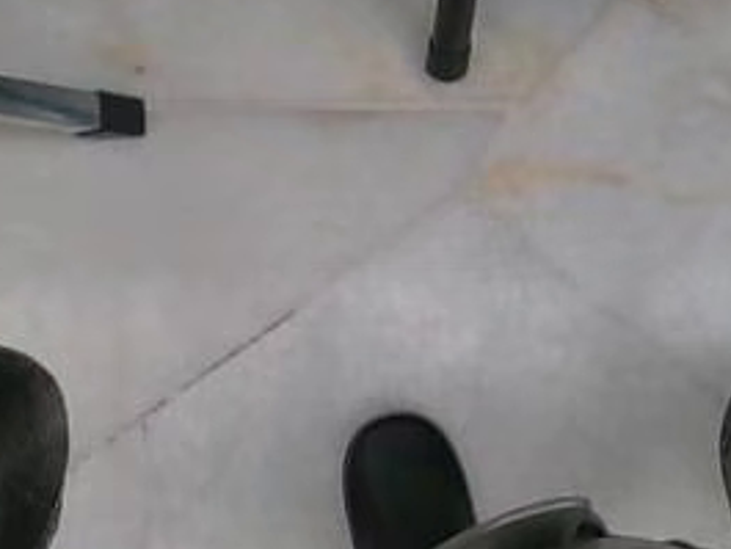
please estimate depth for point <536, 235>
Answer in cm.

It's roughly 60.6 cm from the lens.

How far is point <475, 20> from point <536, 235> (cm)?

Looks like 12.1 cm.

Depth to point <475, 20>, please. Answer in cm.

60.9 cm, roughly.

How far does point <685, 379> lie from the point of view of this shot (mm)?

The depth is 608 mm.

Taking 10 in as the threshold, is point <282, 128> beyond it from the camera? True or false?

true

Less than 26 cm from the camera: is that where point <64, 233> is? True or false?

false

